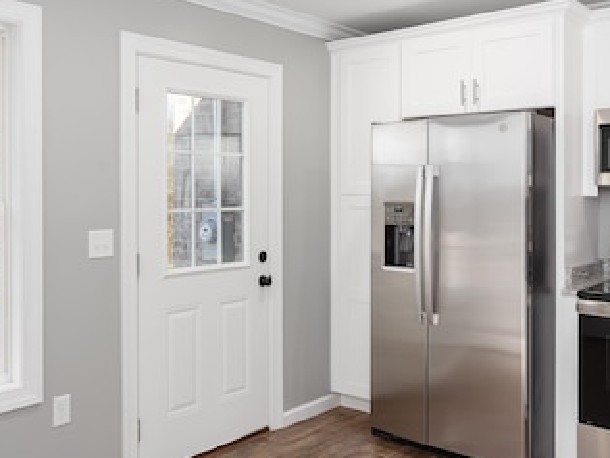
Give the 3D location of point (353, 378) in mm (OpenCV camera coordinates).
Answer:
(305, 913, 4142)

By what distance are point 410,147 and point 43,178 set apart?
1.76m

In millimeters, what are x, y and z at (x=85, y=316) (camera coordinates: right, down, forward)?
(-953, 380, 3039)

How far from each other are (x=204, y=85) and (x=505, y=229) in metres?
1.68

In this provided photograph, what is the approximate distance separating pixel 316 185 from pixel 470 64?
118 centimetres

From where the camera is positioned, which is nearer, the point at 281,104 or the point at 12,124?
the point at 12,124

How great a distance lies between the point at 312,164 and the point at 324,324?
994mm

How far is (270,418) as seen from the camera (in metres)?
3.90

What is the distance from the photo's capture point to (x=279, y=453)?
141 inches

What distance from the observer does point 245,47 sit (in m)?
3.65

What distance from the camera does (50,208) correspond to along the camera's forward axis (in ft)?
9.51

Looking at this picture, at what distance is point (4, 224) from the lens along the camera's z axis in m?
2.83

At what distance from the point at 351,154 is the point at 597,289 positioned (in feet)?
5.35

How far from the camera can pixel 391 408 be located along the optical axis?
143 inches

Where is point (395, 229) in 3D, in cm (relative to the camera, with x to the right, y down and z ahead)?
(49, 0, 357)

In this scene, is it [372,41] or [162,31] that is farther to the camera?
[372,41]

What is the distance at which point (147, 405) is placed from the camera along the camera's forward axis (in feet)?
10.9

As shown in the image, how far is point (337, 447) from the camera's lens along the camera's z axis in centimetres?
363

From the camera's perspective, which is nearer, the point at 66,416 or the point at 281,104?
the point at 66,416

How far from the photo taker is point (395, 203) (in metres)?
3.54

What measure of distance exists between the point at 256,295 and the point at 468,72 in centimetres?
169
